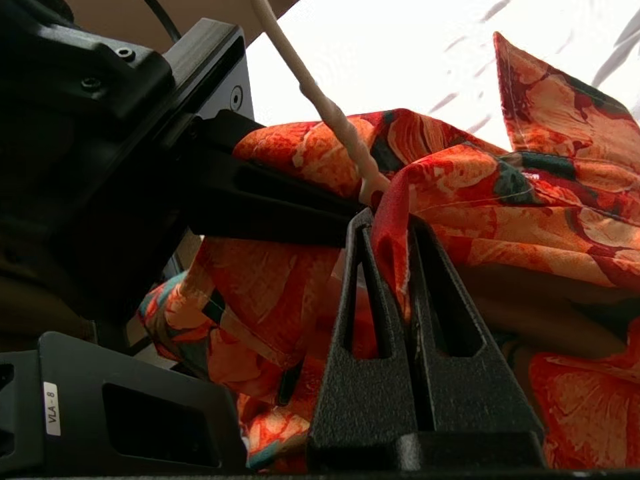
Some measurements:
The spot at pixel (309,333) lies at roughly 0.157 m from the camera.
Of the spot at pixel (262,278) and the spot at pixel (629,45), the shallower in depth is the spot at pixel (262,278).
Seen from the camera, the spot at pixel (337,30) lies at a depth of 0.701 m.
